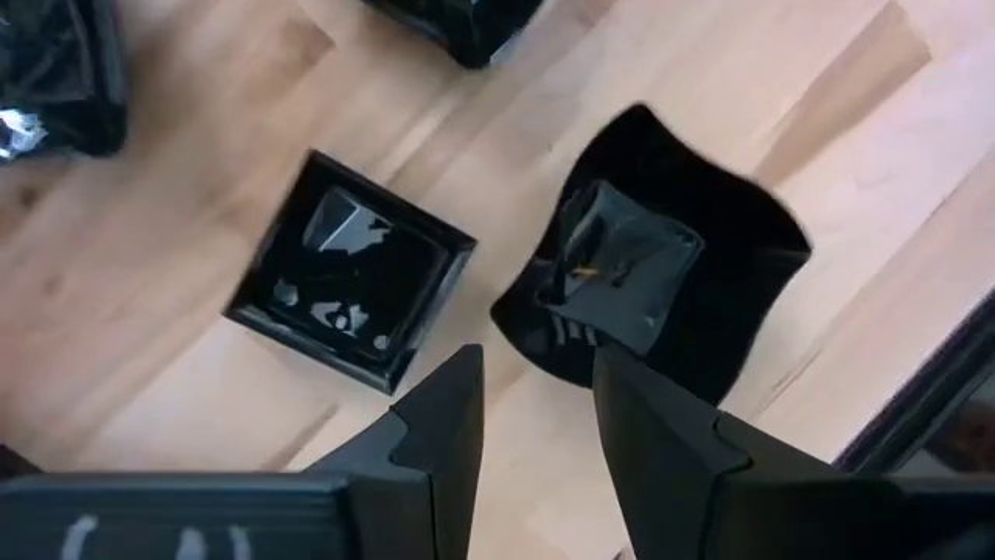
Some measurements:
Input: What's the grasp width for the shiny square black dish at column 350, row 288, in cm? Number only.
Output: 6.4
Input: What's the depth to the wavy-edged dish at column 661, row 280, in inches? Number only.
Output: 7.1
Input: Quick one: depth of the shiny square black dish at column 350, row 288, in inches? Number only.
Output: 7.0
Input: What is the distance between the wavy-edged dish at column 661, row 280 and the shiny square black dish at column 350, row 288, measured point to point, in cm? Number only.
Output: 11.1
